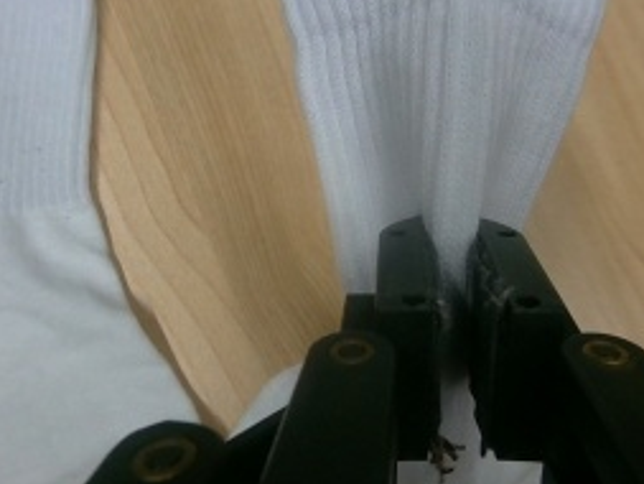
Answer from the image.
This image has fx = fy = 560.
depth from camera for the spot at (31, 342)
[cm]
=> 19.1 cm
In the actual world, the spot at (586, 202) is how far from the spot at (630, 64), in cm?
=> 6.1 cm
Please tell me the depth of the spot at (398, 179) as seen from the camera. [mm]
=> 115 mm
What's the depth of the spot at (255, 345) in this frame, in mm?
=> 198 mm
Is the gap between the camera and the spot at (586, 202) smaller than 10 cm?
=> No
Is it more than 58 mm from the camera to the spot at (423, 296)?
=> Yes
